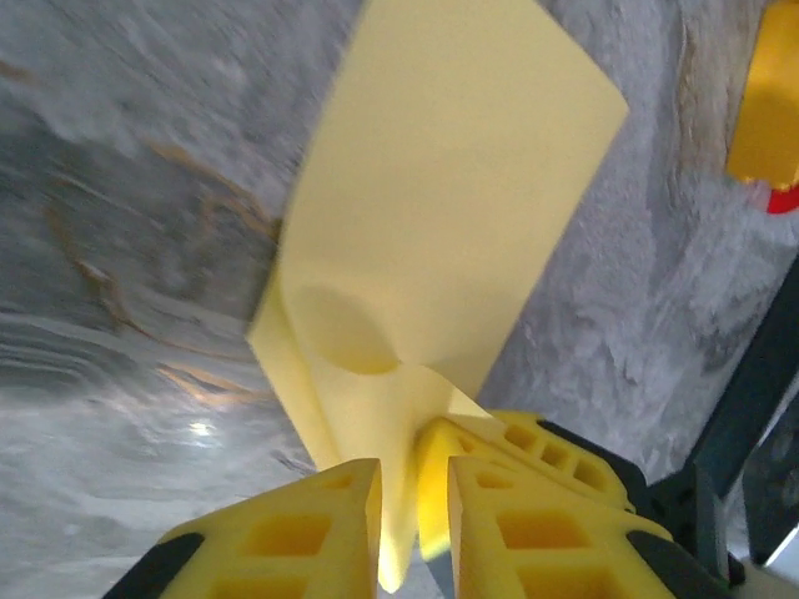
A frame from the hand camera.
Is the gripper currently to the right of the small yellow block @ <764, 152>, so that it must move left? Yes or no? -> No.
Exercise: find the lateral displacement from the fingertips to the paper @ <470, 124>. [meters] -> 0.015 meters right.
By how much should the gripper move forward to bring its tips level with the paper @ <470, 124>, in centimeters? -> 6.8 centimeters.
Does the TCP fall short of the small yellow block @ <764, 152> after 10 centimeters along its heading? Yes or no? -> Yes.
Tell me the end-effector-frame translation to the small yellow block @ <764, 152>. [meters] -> 0.173 meters right, then 0.034 meters up, then 0.180 meters forward.
